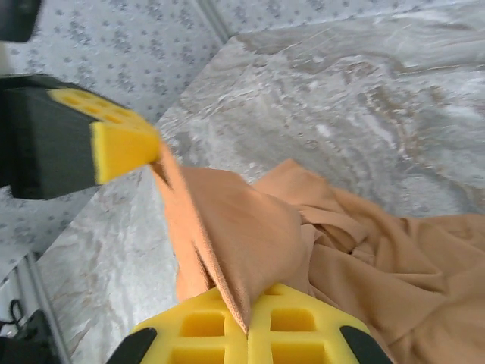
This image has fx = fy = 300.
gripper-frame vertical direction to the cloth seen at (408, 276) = down
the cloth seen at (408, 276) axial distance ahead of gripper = 9.9 centimetres
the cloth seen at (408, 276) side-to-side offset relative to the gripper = right by 12.3 centimetres
